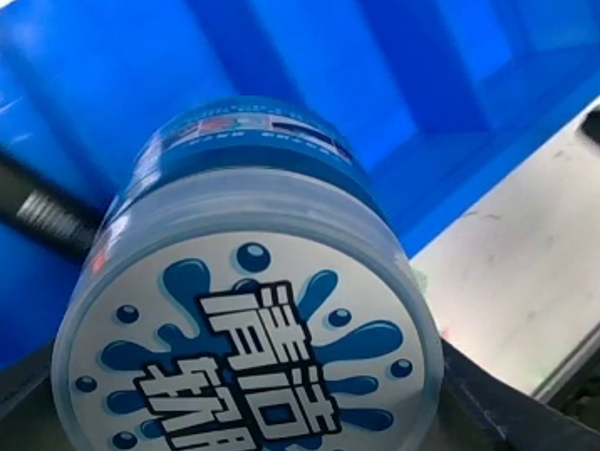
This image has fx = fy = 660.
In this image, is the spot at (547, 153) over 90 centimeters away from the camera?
no

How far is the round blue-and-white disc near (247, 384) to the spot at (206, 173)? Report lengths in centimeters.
3.6 centimeters

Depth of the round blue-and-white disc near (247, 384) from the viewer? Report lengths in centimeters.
10.6 centimeters

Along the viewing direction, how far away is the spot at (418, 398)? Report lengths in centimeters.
11.0 centimeters

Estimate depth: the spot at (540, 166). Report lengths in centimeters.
42.4 centimeters

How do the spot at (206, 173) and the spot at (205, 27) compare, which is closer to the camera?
the spot at (206, 173)

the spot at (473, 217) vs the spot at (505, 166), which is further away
the spot at (473, 217)

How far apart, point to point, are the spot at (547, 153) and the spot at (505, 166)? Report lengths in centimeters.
14.7 centimeters

